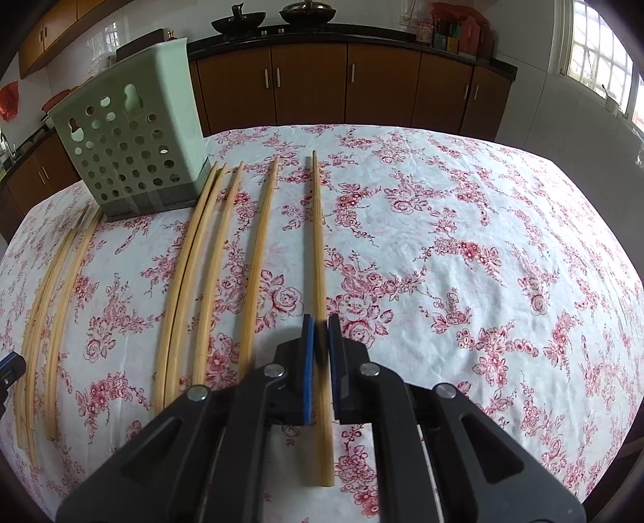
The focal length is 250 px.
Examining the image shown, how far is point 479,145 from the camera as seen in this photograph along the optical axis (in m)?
0.306

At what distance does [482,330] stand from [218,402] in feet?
0.479

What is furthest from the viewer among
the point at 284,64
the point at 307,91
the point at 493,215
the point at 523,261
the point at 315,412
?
the point at 307,91

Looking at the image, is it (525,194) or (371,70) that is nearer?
(525,194)

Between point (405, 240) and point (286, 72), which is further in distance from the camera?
point (286, 72)

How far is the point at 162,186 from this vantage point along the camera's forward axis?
17.3 cm

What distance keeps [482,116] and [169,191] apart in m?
1.816

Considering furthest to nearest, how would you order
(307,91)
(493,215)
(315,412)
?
(307,91) → (493,215) → (315,412)

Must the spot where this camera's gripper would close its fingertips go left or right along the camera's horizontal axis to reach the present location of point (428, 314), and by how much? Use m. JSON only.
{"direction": "right", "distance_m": 0.062}

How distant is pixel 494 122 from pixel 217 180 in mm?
1879

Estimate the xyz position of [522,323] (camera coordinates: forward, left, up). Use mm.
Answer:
(126, -140, -42)

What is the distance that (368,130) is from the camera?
28.8 centimetres

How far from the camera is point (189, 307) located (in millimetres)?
133

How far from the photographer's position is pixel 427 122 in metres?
1.236

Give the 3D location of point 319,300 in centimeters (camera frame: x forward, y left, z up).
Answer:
(13.7, 0.1, -2.1)

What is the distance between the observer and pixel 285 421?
66 millimetres

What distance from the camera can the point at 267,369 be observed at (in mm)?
79

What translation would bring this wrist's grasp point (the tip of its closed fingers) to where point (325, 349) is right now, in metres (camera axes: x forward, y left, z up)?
(-0.011, -0.001, -0.006)

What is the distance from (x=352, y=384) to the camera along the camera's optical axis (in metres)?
0.076

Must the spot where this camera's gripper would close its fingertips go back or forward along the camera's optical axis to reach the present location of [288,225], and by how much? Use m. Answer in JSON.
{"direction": "forward", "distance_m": 0.047}

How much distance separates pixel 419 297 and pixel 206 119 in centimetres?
138.8

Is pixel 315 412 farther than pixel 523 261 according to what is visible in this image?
No

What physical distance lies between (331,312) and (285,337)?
1.15 inches

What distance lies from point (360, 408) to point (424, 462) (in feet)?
0.096

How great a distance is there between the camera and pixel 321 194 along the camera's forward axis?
0.654ft

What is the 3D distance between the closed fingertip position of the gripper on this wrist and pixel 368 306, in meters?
0.029

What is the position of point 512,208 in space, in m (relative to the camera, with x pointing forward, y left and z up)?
(0.205, -0.208, 0.058)
